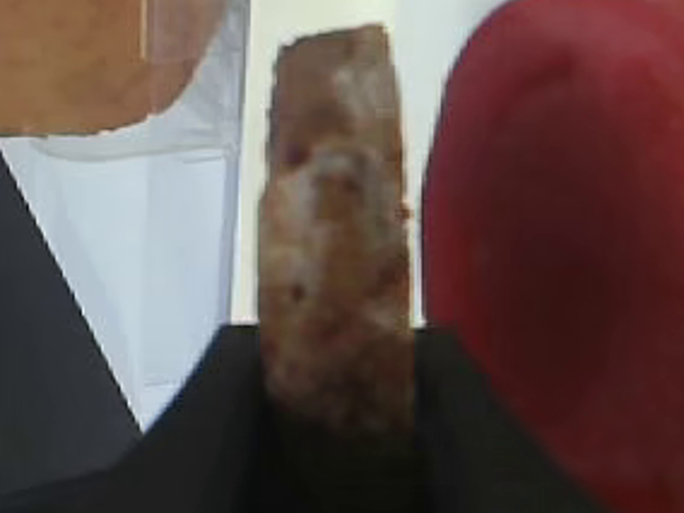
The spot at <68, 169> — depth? 0.558 m
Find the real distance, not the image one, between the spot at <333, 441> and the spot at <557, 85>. 0.075 m
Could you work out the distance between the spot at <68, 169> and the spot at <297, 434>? 0.479 m
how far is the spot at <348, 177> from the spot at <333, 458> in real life 0.024 m
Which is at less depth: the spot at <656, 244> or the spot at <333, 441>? the spot at <333, 441>
